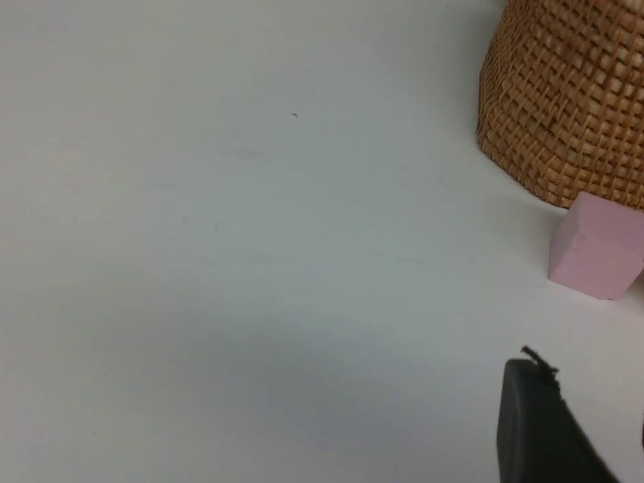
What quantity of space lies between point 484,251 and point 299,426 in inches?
5.68

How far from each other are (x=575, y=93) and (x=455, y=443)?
184 millimetres

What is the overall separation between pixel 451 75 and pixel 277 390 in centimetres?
29.5

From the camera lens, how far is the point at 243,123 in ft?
1.17

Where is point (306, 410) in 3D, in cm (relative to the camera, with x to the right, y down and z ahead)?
(-0.6, 6.6, 23.7)

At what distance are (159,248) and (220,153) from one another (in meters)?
0.07

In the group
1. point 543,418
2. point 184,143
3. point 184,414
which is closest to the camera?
point 543,418

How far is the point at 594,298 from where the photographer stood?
304mm

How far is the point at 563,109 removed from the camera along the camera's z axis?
12.24 inches

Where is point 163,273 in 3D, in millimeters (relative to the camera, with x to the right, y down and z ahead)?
(-69, 14, 272)

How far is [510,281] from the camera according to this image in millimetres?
305

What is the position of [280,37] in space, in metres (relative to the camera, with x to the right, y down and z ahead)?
(-0.029, -0.144, 0.433)

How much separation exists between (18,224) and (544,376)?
9.73 inches

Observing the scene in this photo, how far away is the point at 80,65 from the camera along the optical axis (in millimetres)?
366

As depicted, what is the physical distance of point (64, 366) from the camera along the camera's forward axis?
23.3cm

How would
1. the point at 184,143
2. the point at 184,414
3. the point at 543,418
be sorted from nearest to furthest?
the point at 543,418 < the point at 184,414 < the point at 184,143

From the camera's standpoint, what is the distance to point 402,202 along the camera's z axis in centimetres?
33.4

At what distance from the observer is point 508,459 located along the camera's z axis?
0.10 meters

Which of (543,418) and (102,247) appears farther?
(102,247)

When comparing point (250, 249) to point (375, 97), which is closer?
point (250, 249)

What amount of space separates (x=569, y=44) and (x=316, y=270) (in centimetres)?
17.0

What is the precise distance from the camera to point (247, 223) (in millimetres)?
302
